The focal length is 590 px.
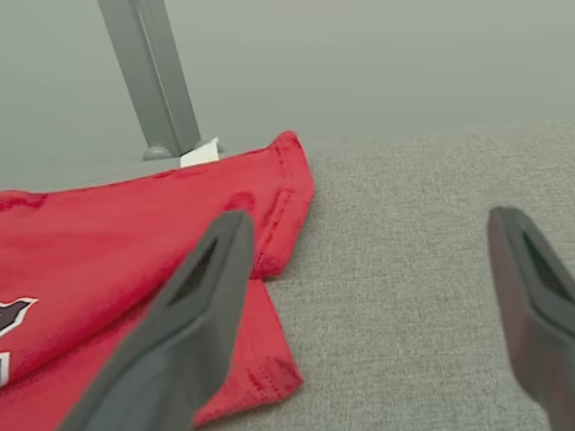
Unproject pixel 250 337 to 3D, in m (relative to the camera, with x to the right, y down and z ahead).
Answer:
(-0.015, 0.051, 0.256)

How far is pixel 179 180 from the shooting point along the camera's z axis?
1.269 feet

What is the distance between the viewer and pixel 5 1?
2.281ft

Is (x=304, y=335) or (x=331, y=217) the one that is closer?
(x=304, y=335)

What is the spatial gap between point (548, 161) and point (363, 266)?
0.152 metres

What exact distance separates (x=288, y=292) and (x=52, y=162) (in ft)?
2.010

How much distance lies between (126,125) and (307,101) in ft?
0.772

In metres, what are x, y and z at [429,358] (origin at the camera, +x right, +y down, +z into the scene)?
(0.057, 0.058, 0.238)

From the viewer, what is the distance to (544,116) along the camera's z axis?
70.2cm

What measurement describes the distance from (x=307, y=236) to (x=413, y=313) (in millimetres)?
84

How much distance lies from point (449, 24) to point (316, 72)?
16.7 centimetres

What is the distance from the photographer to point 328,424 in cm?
22.2

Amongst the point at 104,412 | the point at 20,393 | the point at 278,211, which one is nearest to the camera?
the point at 104,412

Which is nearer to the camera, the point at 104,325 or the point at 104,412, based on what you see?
the point at 104,412

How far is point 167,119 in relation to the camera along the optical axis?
30.07 inches

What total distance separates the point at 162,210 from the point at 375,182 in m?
0.129

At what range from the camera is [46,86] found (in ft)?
2.460

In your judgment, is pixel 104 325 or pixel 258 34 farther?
pixel 258 34

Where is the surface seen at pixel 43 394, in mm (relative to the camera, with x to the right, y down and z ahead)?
(-99, 73, 254)

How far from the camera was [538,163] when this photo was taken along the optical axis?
13.93 inches

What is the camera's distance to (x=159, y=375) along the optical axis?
78mm

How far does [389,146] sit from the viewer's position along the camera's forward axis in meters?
0.406

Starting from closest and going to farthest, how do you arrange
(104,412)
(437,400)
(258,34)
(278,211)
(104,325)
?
(104,412), (437,400), (104,325), (278,211), (258,34)
